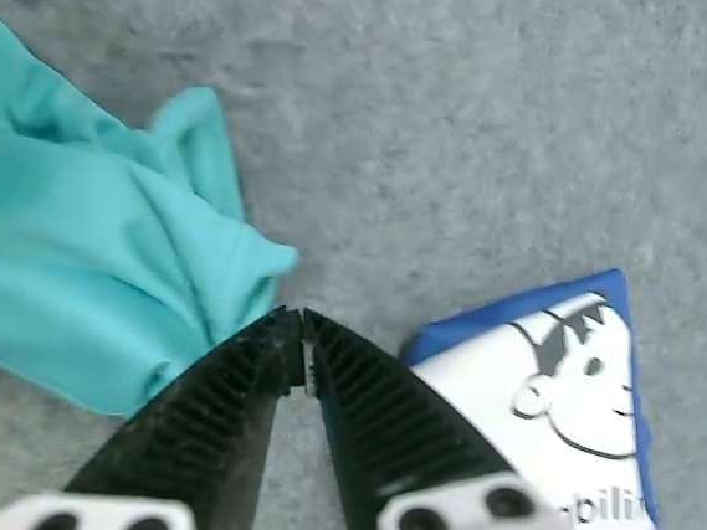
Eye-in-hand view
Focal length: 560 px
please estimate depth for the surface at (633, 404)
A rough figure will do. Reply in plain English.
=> It's about 295 mm away.
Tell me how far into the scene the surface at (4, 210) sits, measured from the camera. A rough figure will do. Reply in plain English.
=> 167 mm from the camera.
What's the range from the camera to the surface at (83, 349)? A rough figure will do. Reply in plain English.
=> 177 mm from the camera.
